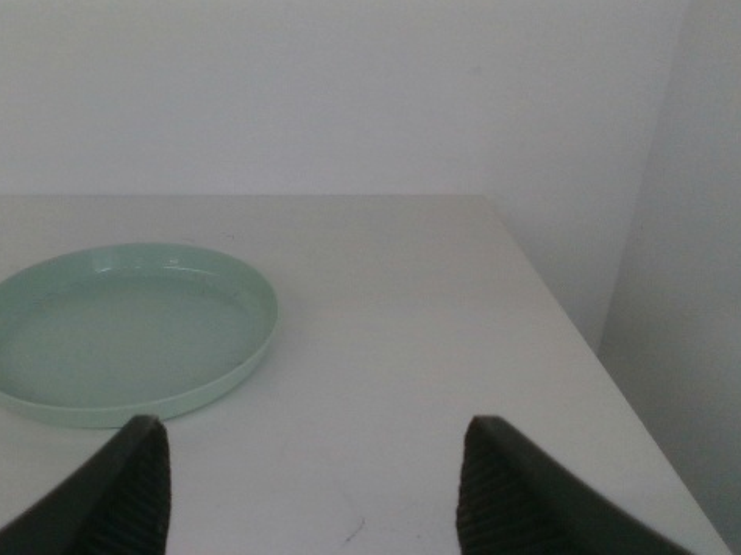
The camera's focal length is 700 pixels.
How far must the arm move sideways so the gripper is aligned with the green bowl seen at column 120, row 334, in millimetres? Leave out the unit. Count left as positive.
110
Tell me whether the jaws would still fall short of the green bowl seen at column 120, row 334 once pushed 200 mm along their axis. True or false?
True
